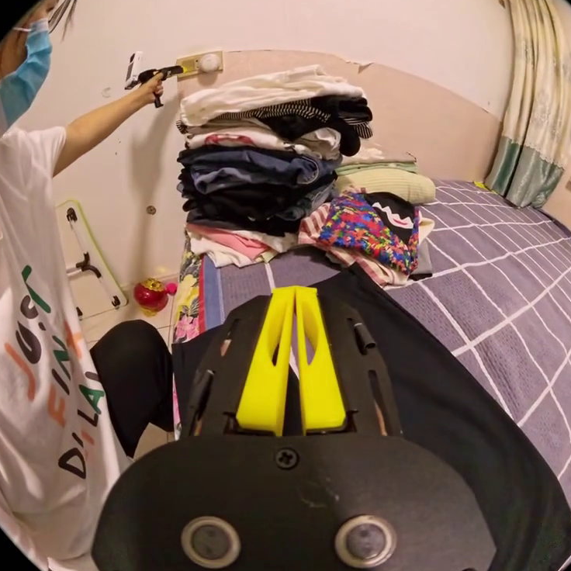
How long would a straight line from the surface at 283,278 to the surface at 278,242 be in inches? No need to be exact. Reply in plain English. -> It comes to 4 inches.
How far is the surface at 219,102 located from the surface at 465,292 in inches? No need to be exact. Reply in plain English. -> Close to 31 inches.
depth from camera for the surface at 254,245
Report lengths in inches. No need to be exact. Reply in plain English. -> Around 23 inches.
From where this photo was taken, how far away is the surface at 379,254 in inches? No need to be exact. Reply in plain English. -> It's about 19 inches away.
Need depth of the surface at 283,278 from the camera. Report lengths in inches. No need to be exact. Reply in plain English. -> I'd estimate 21 inches.
